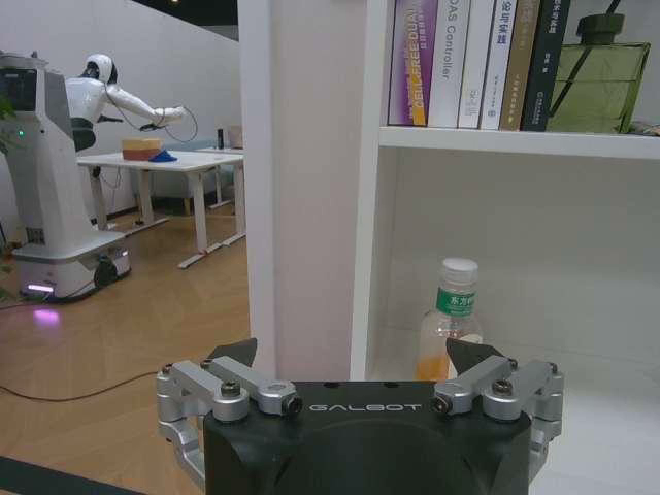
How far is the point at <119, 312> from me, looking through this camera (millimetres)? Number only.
2263
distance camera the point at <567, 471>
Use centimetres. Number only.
43.4
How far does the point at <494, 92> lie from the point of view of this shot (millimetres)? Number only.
404
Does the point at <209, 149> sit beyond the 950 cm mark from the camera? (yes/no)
no
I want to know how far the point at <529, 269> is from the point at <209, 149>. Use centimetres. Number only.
414.4
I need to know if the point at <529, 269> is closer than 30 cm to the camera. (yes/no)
no
